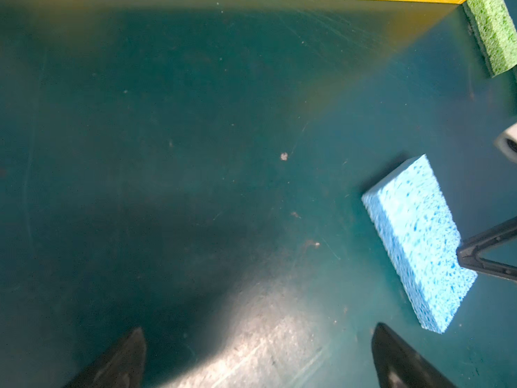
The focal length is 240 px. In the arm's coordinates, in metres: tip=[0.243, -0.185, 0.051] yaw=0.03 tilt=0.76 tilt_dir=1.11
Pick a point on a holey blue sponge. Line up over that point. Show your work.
Holey blue sponge: pixel (406, 205)
Where the gripper would land: (222, 308)
Offset right in the picture ~ 0.143 m
Offset up in the picture ~ 0.061 m
Picture right, in the arm's axes = (cos(yaw), sin(yaw)) = (cos(0.03), sin(0.03)) = (1.000, 0.030)
Picture up, in the arm's axes = (-sin(yaw), cos(yaw)) = (-0.030, 1.000)
Move = offset right * picture right + offset up * picture up = 0.143 * (1.000, 0.030) + 0.061 * (-0.030, 1.000) = (0.141, 0.065) m
Target = tip + move = (0.243, -0.185) + (0.141, 0.065) = (0.384, -0.120) m
Distance to move = sqrt(0.141**2 + 0.065**2) = 0.155 m
Lined up before moving (within 0.02 m)? 0.155 >= 0.02, so no
